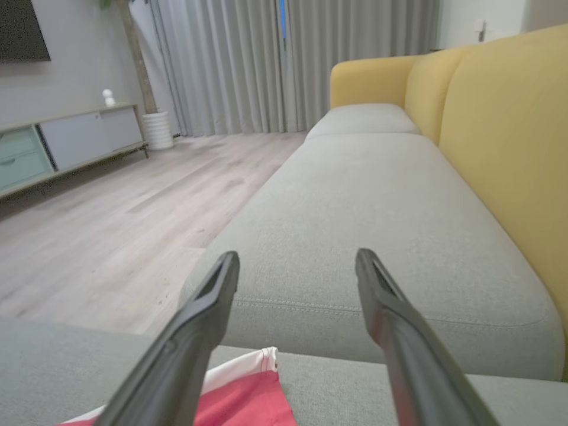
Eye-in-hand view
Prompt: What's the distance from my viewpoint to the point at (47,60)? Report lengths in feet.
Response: 7.2 ft.

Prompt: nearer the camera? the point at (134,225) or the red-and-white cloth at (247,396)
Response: The red-and-white cloth at (247,396).

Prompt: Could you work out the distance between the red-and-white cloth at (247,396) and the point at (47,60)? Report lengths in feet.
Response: 9.4 ft.

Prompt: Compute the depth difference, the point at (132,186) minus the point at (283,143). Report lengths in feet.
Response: -2.7 ft.

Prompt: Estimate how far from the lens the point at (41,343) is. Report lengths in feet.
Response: 1.0 ft.

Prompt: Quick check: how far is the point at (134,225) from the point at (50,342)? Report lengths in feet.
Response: 4.2 ft.

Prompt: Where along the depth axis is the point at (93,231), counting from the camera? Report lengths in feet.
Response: 4.8 ft.

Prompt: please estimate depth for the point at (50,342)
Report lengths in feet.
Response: 1.0 ft.

